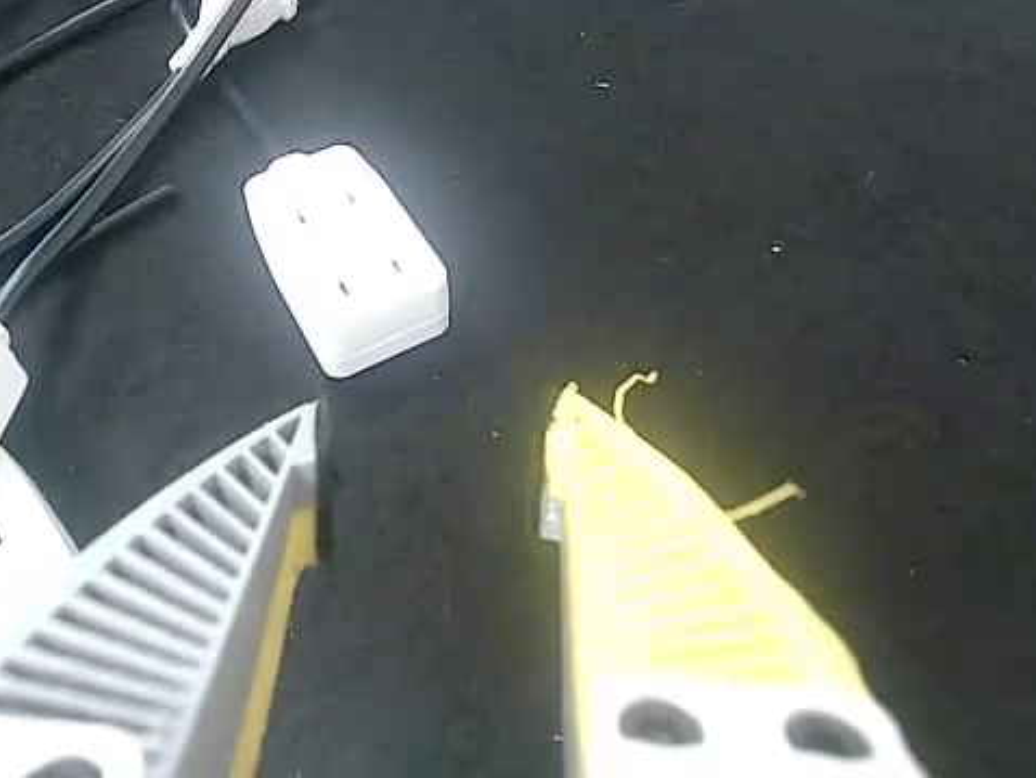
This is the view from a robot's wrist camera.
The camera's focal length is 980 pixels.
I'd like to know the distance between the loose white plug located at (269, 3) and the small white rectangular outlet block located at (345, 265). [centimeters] 10.0
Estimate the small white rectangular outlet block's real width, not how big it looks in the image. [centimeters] 3.2
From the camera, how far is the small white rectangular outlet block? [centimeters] 20.3
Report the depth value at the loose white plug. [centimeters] 27.0
